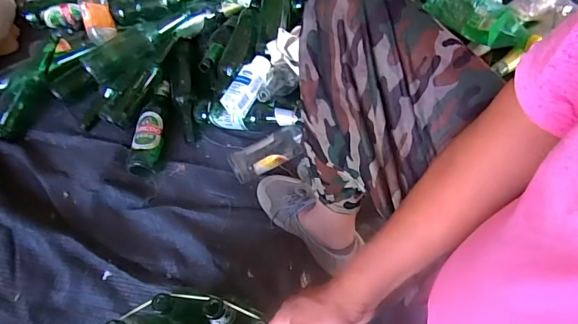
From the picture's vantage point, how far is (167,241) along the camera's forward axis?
0.88m

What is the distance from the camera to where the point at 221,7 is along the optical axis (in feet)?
3.40

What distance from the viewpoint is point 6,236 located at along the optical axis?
2.994 ft

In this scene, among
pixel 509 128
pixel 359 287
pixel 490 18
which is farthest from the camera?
pixel 490 18

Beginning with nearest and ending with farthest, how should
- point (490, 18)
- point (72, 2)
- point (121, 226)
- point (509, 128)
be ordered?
point (509, 128) → point (490, 18) → point (121, 226) → point (72, 2)

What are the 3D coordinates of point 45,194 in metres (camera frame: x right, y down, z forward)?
(-0.511, 0.069, 0.934)

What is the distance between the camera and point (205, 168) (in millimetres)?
966

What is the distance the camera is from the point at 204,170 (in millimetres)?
966

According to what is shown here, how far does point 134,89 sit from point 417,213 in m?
0.80

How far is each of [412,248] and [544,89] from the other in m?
0.18

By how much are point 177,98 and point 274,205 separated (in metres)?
0.34

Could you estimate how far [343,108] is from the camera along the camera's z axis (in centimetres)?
50.2

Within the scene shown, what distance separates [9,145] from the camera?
1.00 meters

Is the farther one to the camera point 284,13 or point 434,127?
point 284,13

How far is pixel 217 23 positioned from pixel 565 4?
2.416 ft

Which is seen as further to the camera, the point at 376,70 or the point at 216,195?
the point at 216,195

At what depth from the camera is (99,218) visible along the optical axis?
0.90 metres

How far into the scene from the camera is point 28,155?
3.235ft

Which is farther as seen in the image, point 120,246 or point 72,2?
point 72,2

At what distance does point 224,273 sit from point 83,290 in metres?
0.27

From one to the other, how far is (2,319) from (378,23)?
837 millimetres

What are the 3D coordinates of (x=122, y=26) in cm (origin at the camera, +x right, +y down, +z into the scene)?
(-39.7, -32.2, 105.9)

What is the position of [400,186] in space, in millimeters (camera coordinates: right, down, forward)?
(124, 28, 473)
